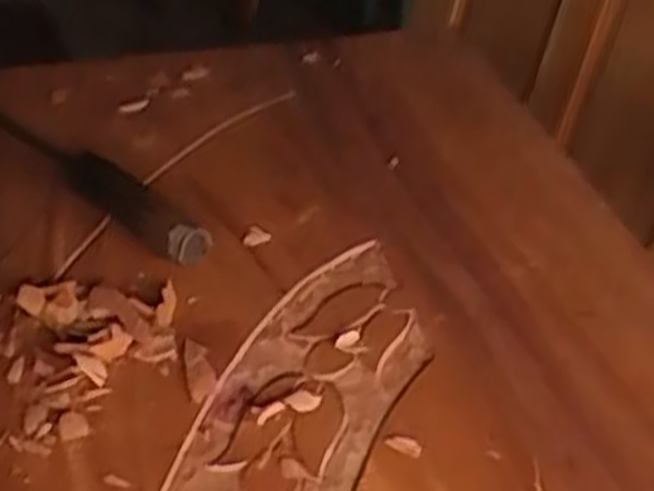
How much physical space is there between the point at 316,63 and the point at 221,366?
0.334 m

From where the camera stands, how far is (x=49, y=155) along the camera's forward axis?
0.717 m

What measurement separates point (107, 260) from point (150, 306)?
0.070m

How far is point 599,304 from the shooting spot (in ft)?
2.043

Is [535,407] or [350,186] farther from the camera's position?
[350,186]

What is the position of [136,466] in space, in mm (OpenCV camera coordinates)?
(-100, 117, 514)

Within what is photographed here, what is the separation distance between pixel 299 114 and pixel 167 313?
253 millimetres

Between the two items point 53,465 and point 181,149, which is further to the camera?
point 181,149

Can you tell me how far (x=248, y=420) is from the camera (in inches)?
21.31

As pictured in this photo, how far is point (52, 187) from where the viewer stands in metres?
0.696

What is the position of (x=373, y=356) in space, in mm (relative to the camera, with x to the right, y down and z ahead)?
(28, 67, 577)

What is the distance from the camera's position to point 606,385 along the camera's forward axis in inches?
22.25

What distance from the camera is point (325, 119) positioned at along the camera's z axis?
2.540 feet

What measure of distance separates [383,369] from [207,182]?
22.7cm

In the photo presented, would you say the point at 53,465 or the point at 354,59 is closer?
the point at 53,465

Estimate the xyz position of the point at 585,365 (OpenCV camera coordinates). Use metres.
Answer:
(0.159, 0.074, 0.579)

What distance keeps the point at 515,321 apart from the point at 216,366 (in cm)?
19.5

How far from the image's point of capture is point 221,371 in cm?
56.3

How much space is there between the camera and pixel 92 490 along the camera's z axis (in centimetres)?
50.6

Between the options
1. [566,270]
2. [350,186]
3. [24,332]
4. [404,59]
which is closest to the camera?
[24,332]

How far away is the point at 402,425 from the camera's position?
1.765 feet

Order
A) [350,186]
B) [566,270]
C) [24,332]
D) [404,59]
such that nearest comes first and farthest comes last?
[24,332], [566,270], [350,186], [404,59]

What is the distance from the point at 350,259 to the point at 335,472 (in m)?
0.180
